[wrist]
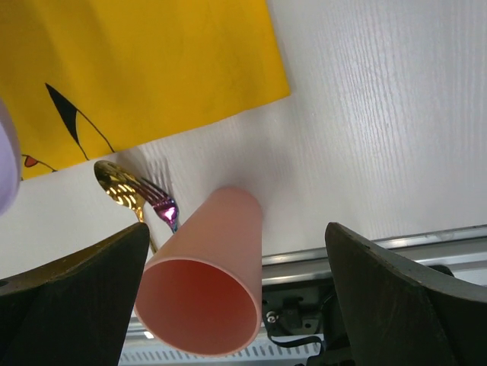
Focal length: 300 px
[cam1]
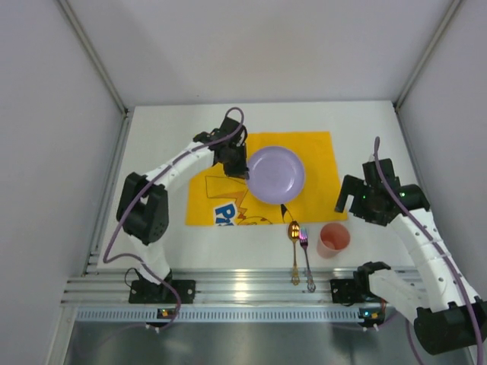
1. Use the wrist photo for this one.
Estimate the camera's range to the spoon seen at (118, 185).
289 mm
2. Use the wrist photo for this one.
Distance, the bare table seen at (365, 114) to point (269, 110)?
80 mm
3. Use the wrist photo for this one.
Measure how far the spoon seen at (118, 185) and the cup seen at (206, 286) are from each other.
131 mm
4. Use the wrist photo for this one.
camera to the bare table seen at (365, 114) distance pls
246 mm
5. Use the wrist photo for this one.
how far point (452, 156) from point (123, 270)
265 mm
